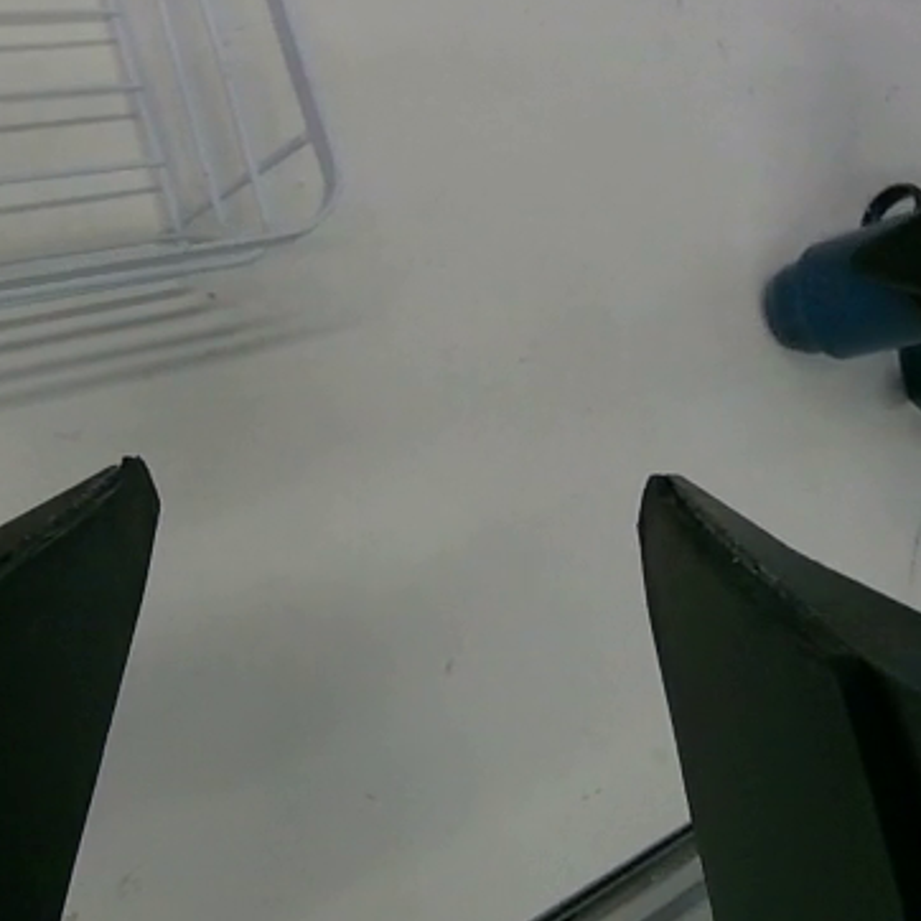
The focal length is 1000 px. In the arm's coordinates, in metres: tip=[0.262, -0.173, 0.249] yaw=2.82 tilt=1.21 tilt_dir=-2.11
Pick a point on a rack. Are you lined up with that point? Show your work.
Rack: pixel (235, 62)
Where the gripper would land, going straight down: (84, 575)
Gap right in the picture ≈ 0.037 m
Gap up in the picture ≈ 0.212 m
Picture right, in the arm's axes = (cos(yaw), sin(yaw)) = (cos(2.82), sin(2.82)) = (-0.949, 0.316)
Picture up, in the arm's axes = (-sin(yaw), cos(yaw)) = (-0.316, -0.949)
Move = gap right × picture right + gap up × picture up = 0.037 × (-0.949, 0.316) + 0.212 × (-0.316, -0.949) = (-0.102, -0.189) m
New position = tip + move = (0.262, -0.173) + (-0.102, -0.189) = (0.160, -0.362) m
Length of the move = √((-0.102)² + (-0.189)²) = 0.215 m
Lined up (within 0.02 m)? 0.215 ≥ 0.02, so no
